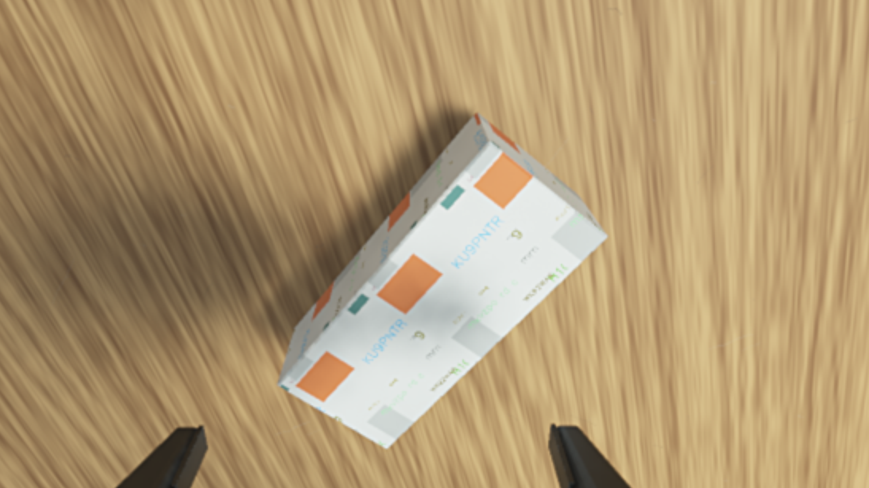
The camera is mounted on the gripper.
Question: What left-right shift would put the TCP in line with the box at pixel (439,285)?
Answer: 0.7 inches to the right

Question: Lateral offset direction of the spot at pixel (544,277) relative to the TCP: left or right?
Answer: right

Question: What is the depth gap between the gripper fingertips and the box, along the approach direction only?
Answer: around 2.1 inches

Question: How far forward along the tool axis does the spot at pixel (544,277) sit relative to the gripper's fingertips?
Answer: around 2.1 inches

